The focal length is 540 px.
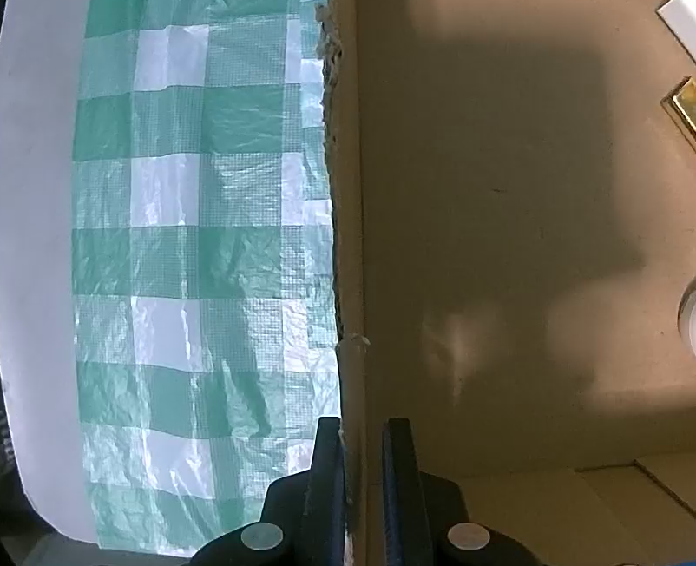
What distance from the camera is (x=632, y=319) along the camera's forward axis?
20.9 centimetres

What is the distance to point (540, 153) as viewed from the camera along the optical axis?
0.206 meters

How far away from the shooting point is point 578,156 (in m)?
0.205

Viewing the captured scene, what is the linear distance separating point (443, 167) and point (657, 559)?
16.7 cm

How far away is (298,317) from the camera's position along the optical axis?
215 millimetres

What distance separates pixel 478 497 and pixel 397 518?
0.127 meters

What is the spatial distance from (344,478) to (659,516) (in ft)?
0.464

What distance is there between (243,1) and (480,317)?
17.0 cm

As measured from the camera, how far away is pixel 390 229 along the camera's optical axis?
0.690 feet

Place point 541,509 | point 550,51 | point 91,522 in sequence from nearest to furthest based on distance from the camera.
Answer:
point 541,509 < point 550,51 < point 91,522

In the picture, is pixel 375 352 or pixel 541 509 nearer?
pixel 541 509

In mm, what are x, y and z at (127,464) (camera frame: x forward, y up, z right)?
(223, -84, -103)

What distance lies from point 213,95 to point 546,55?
143 mm

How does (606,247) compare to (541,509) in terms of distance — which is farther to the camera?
(606,247)

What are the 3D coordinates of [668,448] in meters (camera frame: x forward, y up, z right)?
(0.213, -0.078, 0.153)

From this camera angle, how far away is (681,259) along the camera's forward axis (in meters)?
0.206

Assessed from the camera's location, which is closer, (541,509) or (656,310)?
(541,509)

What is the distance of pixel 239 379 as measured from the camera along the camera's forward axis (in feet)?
0.714

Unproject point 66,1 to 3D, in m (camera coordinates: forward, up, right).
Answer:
(0.209, 0.139, -0.139)

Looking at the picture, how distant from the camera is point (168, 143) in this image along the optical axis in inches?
8.35

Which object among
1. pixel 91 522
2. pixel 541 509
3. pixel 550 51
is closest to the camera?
pixel 541 509

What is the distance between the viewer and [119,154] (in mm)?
213

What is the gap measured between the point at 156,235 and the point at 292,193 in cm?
6.1
